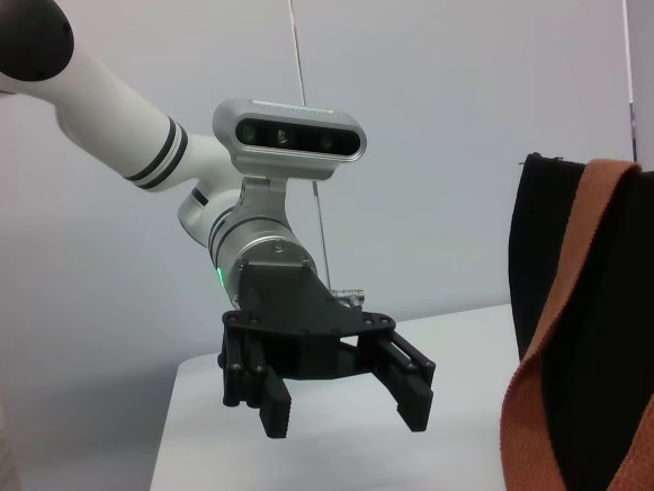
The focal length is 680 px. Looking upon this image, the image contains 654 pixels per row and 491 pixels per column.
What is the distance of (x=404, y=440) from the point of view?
1.739 feet

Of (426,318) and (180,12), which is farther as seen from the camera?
(426,318)

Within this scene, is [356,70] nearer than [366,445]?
No

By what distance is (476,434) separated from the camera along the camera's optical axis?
526 mm

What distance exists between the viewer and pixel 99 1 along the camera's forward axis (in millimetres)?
716

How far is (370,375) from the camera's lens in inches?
26.72

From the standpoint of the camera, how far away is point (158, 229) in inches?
30.72

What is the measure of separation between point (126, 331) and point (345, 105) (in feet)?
1.193

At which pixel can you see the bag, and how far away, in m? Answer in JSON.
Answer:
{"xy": [589, 319], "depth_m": 0.316}

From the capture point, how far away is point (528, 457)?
34.6 centimetres

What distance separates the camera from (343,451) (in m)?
0.525

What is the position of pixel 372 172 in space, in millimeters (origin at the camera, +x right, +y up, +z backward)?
(53, 86, -801)

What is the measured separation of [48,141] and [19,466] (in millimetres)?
381

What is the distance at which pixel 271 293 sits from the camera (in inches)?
16.72

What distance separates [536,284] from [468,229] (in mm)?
493

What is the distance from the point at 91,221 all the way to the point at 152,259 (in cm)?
7.8

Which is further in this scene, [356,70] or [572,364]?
[356,70]

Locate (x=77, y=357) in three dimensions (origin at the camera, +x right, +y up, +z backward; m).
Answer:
(-0.289, -0.130, -0.791)
